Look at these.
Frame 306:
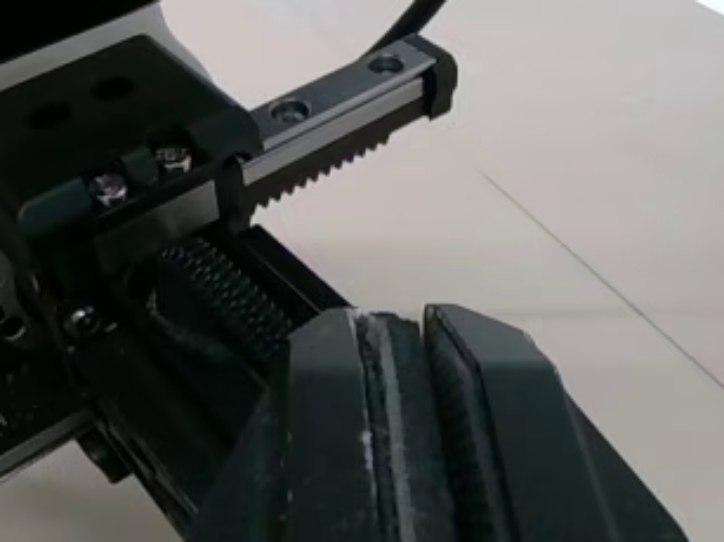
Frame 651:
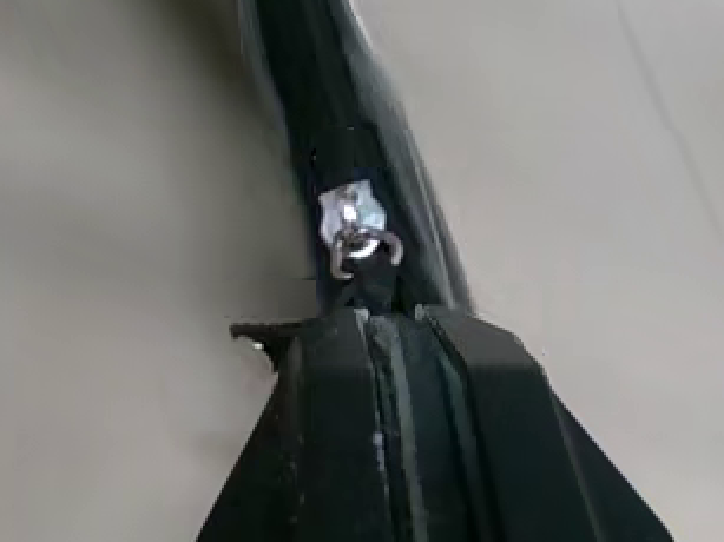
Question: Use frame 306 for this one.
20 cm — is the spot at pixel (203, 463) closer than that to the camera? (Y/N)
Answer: Y

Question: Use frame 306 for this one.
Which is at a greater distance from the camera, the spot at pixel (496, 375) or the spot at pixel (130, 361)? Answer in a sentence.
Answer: The spot at pixel (130, 361) sits farther back.

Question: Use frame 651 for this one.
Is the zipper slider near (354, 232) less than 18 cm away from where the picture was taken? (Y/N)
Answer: Y

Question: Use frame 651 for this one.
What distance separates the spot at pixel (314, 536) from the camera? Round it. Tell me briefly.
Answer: 6 cm from the camera.

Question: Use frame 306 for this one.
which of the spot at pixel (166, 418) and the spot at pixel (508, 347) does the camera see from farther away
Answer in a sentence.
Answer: The spot at pixel (166, 418) is further.

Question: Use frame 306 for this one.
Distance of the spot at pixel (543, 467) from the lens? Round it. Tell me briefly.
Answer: Estimated at 7 cm.

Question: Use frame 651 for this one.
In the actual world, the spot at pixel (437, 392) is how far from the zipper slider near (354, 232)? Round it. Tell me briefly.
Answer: Around 4 cm, point to point.

